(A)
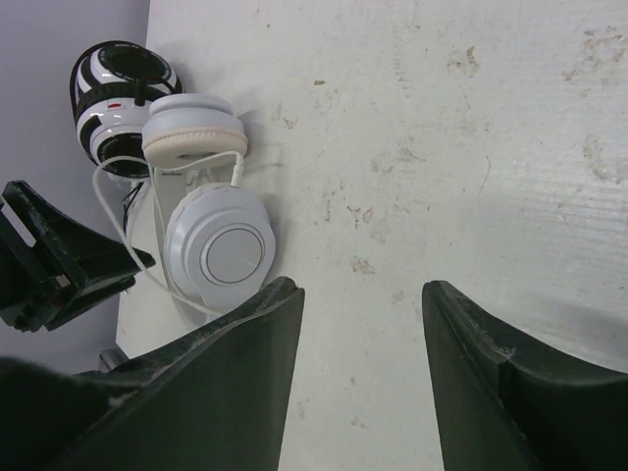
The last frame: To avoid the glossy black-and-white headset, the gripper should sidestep right.
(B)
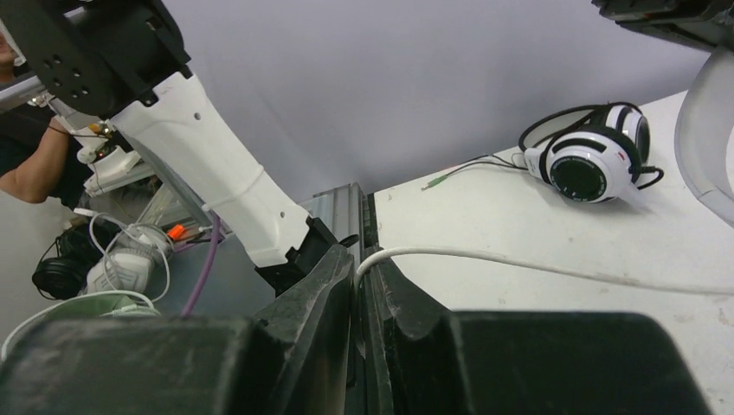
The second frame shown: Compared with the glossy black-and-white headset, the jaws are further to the left in the image.
